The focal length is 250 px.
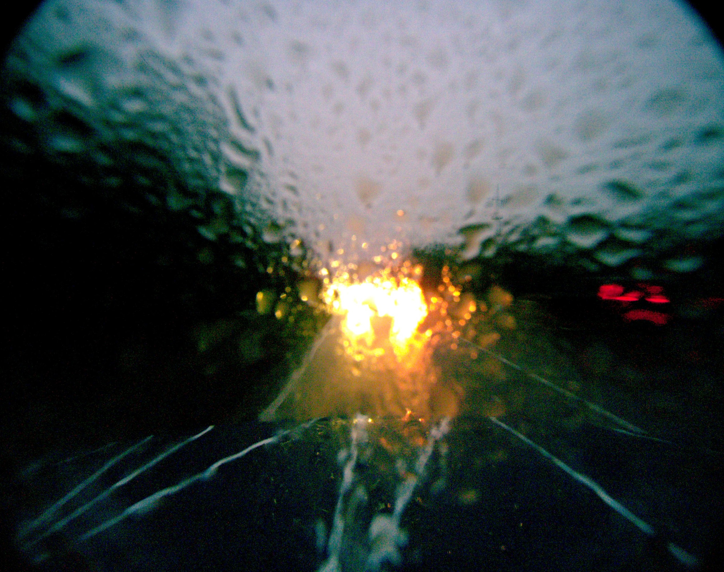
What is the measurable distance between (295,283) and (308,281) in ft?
17.3

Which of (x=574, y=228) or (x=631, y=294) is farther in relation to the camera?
(x=574, y=228)

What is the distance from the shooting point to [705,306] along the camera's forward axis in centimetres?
540

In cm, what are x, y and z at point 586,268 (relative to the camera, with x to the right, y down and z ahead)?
(2086, -187, 2380)

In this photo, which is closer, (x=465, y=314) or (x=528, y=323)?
(x=528, y=323)

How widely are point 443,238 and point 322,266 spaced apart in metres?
38.5

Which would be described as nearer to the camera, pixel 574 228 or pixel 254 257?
pixel 254 257

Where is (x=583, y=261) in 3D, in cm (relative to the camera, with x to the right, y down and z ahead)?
(2137, -271, 2467)

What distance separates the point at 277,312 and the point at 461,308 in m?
12.1

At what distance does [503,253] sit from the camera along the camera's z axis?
34776mm

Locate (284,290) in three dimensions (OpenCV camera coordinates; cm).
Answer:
(-677, 11, 2172)

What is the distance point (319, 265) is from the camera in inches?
1531

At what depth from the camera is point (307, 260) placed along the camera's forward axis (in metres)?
34.9

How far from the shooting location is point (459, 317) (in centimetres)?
1130

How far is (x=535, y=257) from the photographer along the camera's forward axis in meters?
28.4

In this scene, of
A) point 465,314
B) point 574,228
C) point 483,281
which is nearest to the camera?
point 465,314

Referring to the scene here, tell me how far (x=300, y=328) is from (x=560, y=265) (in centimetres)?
2651

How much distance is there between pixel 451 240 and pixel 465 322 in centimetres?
5836

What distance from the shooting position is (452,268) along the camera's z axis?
5248 centimetres

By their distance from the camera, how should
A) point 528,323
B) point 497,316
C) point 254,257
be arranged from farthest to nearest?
point 254,257 → point 497,316 → point 528,323

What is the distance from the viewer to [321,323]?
39.9 feet

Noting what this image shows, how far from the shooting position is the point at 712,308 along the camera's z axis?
17.4 ft

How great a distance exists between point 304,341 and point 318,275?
101 ft
